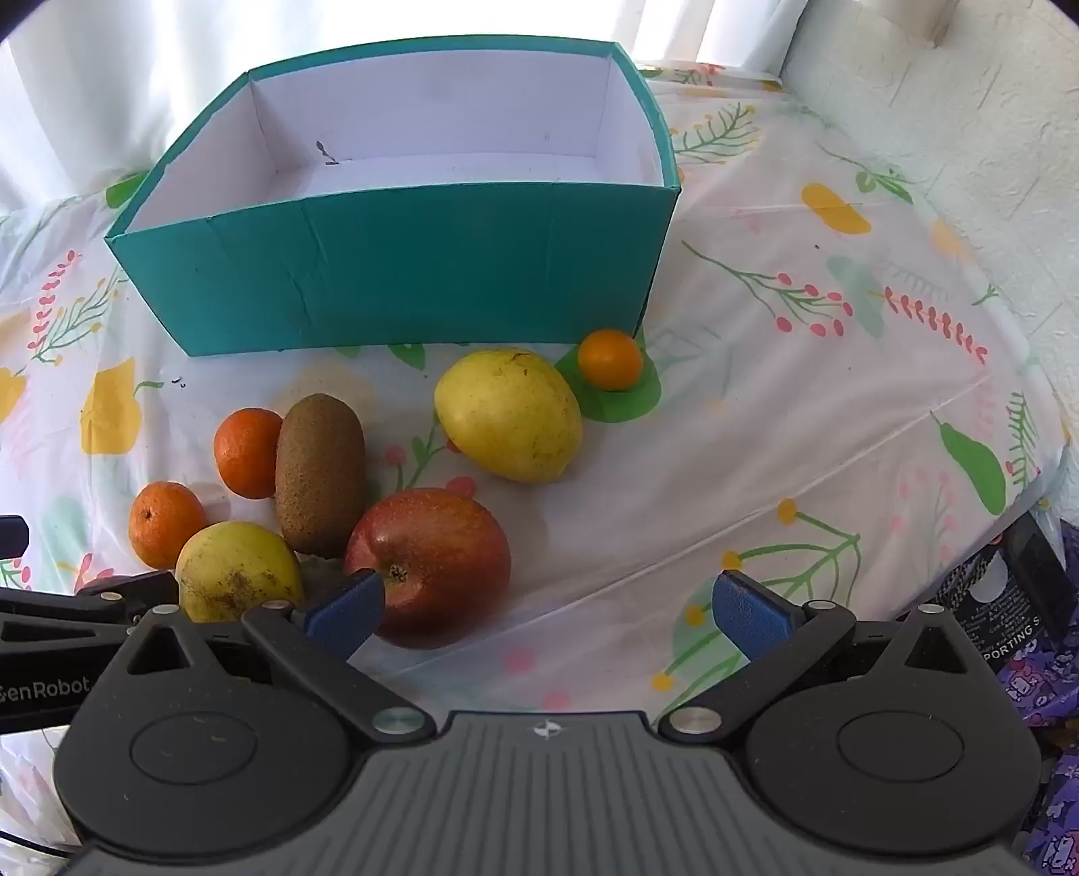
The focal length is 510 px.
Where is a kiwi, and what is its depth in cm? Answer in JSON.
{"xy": [321, 472], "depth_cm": 19.6}
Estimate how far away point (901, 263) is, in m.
0.350
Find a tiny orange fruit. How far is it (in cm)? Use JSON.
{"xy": [611, 359], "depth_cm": 24.6}
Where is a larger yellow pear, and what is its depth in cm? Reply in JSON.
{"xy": [510, 425], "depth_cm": 19.9}
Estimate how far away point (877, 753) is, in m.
0.040
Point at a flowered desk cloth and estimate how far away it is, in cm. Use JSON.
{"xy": [776, 472], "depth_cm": 25.2}
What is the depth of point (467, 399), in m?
0.202
